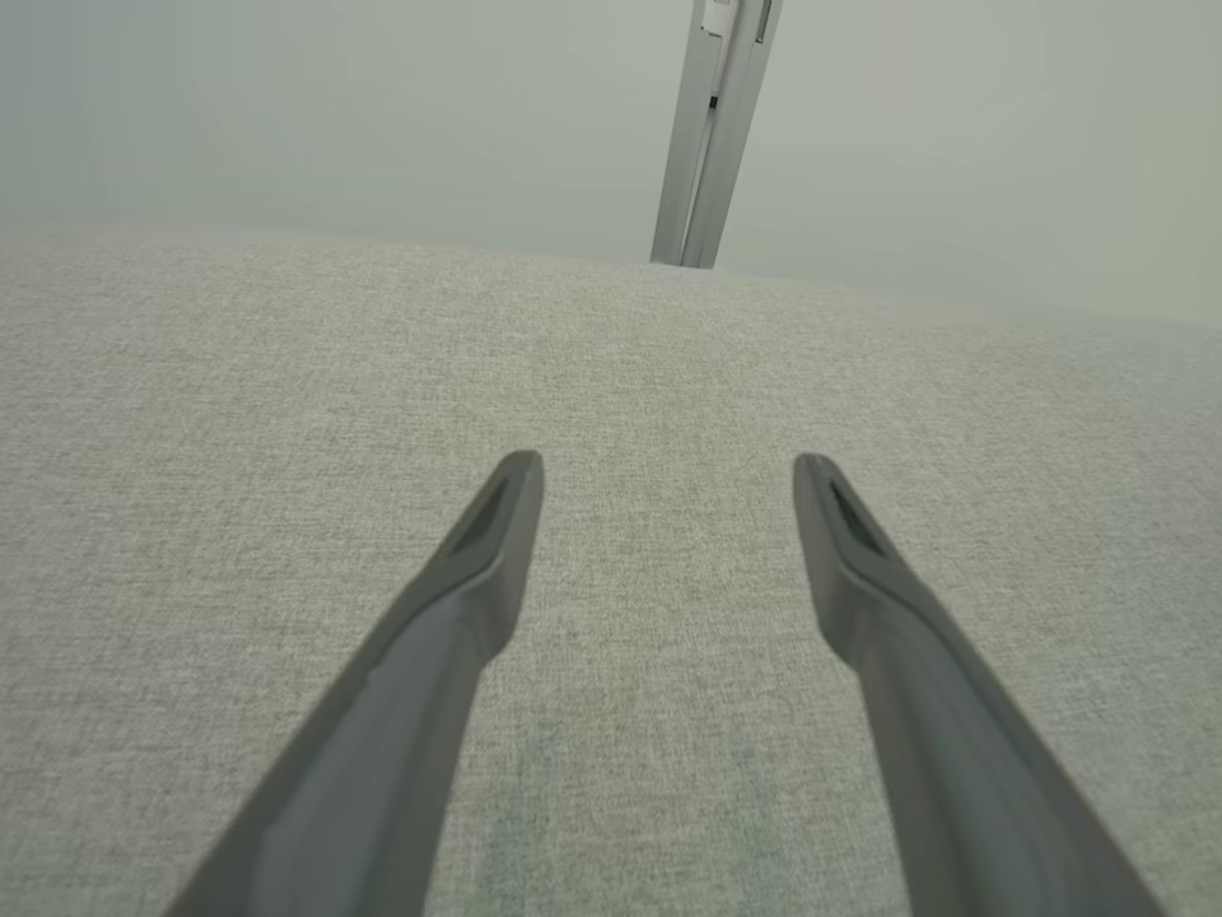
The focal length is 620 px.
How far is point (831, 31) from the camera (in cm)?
57.7
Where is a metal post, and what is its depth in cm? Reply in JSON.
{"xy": [714, 129], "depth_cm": 62.0}
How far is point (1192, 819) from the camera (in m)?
0.16
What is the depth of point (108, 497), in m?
0.18
